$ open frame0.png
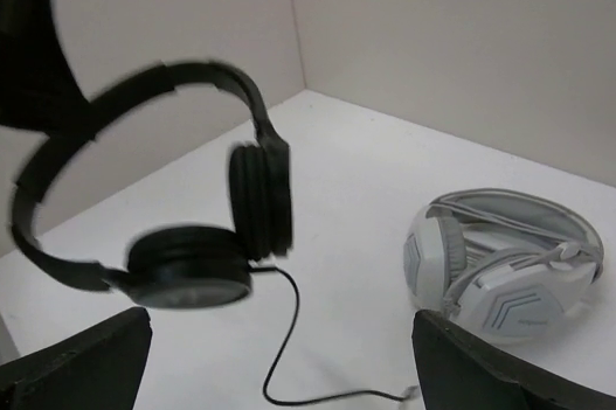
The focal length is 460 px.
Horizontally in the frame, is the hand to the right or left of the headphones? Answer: right
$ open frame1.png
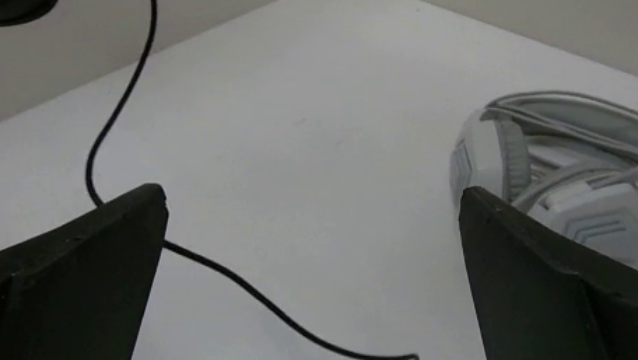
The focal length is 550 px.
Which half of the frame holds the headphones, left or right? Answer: right
